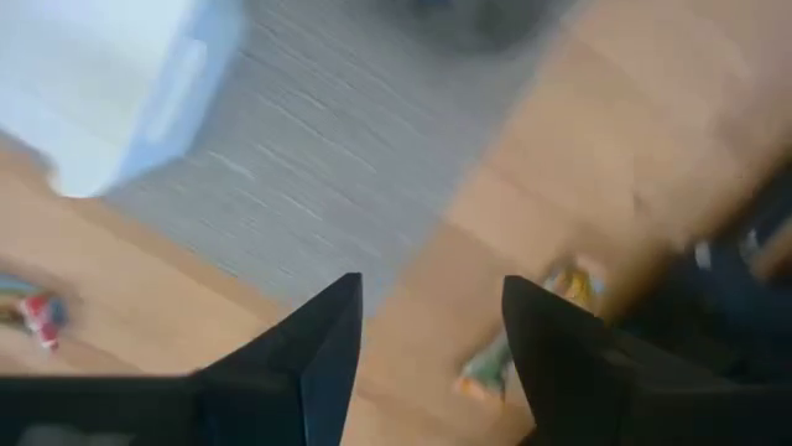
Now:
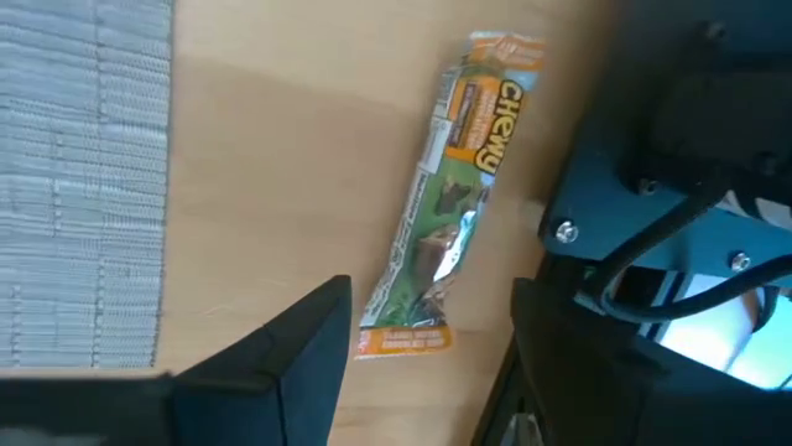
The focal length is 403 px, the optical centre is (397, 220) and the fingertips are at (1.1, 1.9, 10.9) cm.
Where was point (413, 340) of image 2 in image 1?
[485, 393]
